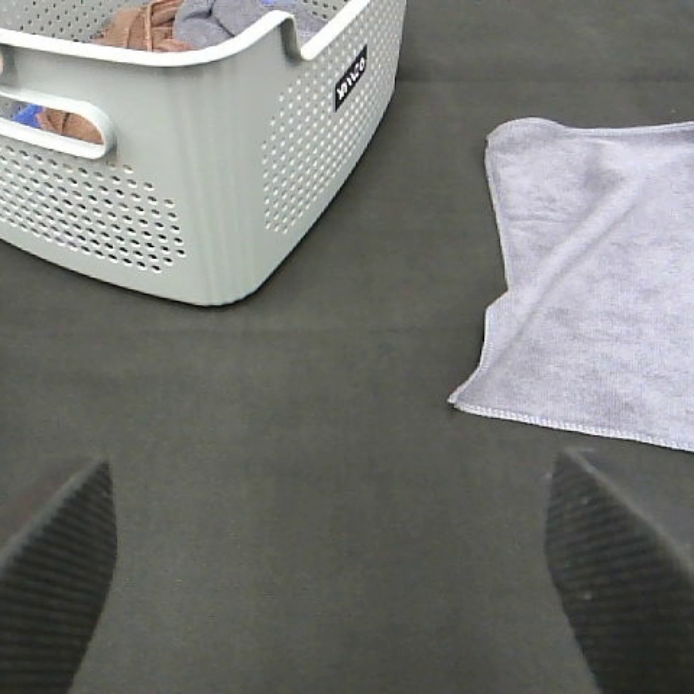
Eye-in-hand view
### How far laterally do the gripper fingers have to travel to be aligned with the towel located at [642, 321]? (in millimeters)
Right by 216 millimeters

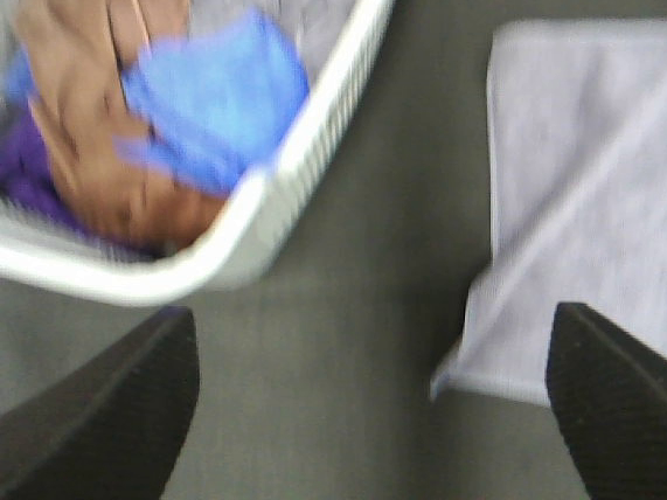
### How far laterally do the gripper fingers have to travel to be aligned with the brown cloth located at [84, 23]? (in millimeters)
Left by 208 millimeters

